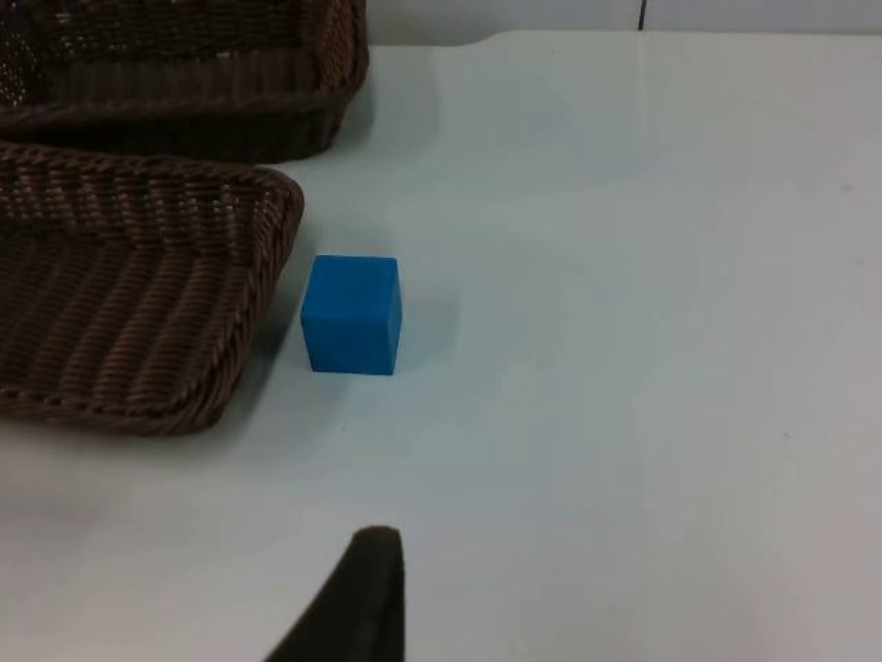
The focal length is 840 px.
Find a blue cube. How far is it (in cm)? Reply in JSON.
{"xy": [350, 315], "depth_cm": 46.0}
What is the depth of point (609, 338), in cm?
50.5
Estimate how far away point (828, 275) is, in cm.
52.9
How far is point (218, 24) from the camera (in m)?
0.683
